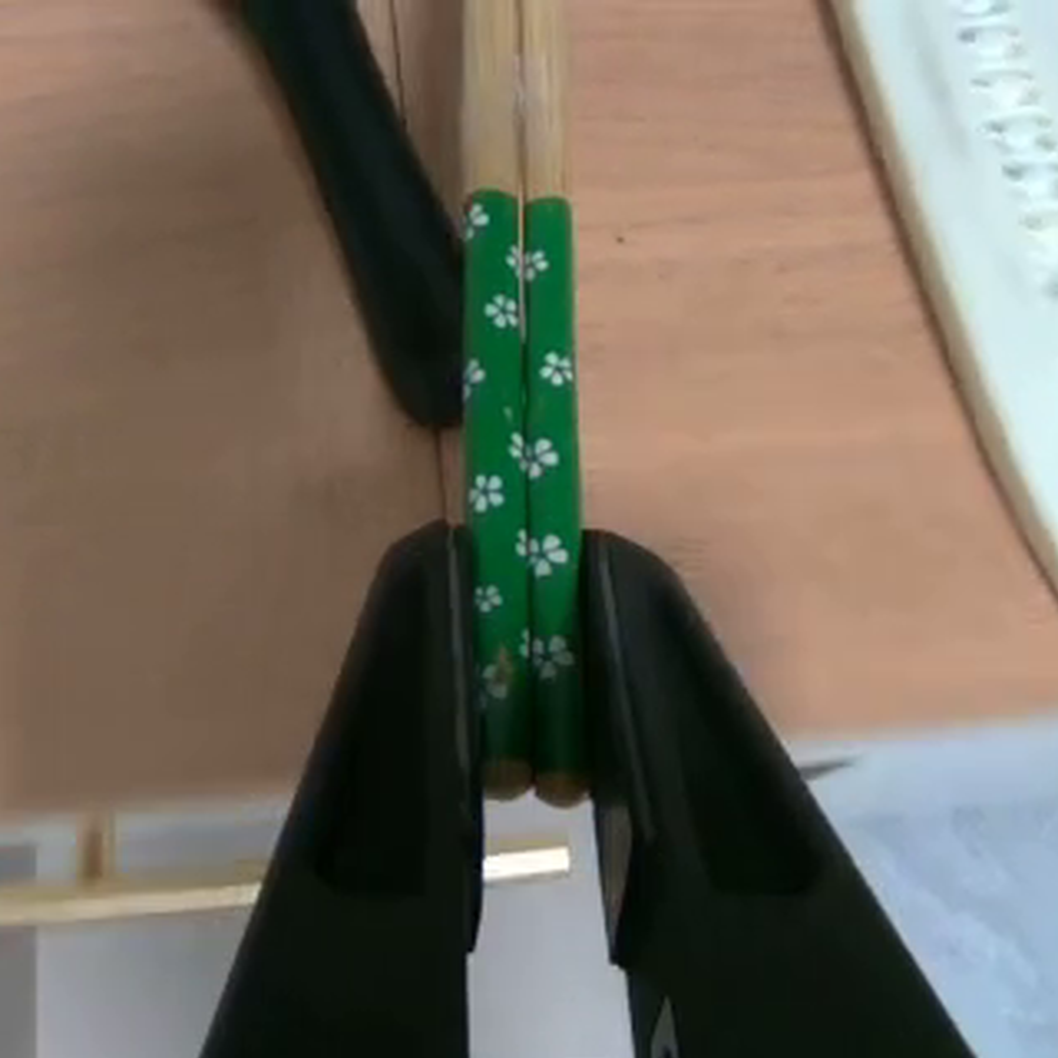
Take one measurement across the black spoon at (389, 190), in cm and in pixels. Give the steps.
Actual span ≈ 2.0 cm
Opposite edges: (329, 217), (426, 175)
Span in pixels = sqrt((426 - 329)^2 + (217 - 175)^2) = 106 px
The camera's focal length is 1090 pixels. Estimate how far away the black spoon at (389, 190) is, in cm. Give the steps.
Distance = focal length * actual span / span in pixels = 1090 * 2.0 / 106 = 20.6 cm
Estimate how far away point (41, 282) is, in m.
0.21
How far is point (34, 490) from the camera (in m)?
0.20
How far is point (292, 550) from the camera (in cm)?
19.3
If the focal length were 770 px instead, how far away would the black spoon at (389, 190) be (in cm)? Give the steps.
Distance = focal length * actual span / span in pixels = 770 * 2.0 / 106 = 14.5 cm
